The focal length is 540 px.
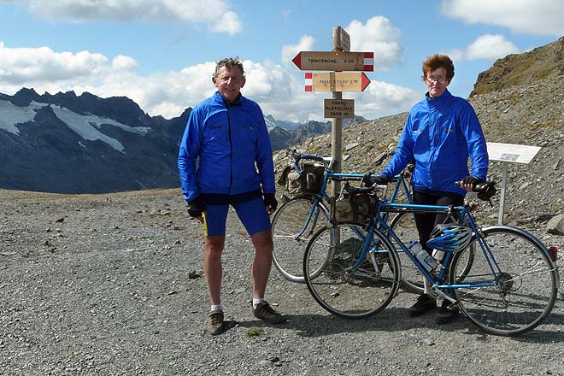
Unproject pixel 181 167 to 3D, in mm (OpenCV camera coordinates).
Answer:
(-1070, -214, 5766)

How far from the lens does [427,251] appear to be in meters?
6.09

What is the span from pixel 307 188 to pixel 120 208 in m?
11.5

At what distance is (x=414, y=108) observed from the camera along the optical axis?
19.7 feet

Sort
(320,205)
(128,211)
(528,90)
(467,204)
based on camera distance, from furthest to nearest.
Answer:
(528,90) → (128,211) → (320,205) → (467,204)

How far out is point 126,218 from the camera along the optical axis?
47.2 ft

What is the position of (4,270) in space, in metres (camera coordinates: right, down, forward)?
(-4.56, 1.36, 8.89)

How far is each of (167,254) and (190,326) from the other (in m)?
3.53

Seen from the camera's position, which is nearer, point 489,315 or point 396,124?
point 489,315

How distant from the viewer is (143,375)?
5211 millimetres

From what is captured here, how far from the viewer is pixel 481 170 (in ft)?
17.7

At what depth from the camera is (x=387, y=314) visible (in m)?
6.27

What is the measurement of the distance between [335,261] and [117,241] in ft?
20.8

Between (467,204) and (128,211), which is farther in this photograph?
(128,211)

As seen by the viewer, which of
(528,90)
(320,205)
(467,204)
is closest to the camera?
(467,204)

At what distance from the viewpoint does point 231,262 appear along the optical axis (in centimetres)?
891

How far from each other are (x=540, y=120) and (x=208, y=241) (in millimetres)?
19433

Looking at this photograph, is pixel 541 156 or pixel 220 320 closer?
pixel 220 320

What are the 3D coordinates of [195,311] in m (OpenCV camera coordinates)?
(-1.10, 1.56, 6.83)

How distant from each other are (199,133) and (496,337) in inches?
146

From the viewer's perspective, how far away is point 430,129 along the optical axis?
5.80 meters

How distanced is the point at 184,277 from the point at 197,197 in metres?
2.76

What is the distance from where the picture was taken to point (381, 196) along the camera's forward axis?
6.54 metres
